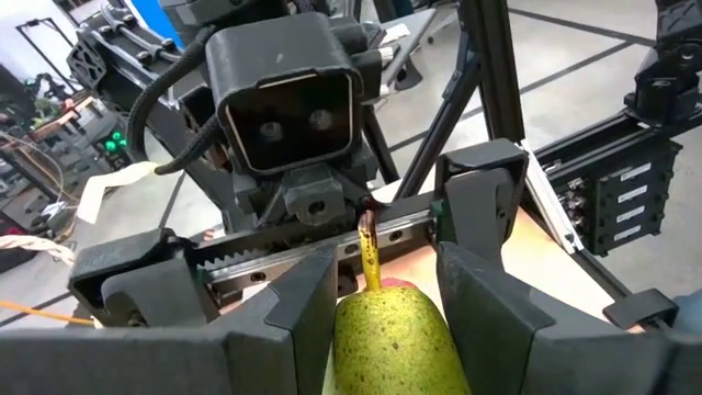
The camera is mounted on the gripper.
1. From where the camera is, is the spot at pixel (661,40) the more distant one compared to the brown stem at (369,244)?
yes
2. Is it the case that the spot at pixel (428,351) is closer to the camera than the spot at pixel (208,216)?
yes
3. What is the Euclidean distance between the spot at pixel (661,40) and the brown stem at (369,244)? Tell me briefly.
~543 mm
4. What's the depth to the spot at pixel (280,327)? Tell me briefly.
59 mm from the camera.
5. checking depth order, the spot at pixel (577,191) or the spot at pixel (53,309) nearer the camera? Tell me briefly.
The spot at pixel (577,191) sits closer.
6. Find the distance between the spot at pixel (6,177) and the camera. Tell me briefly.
3316 mm or so.
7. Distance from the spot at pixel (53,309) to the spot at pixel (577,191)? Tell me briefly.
Looks like 3129 mm.
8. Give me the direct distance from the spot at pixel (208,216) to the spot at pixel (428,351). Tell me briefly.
Just about 2652 mm.
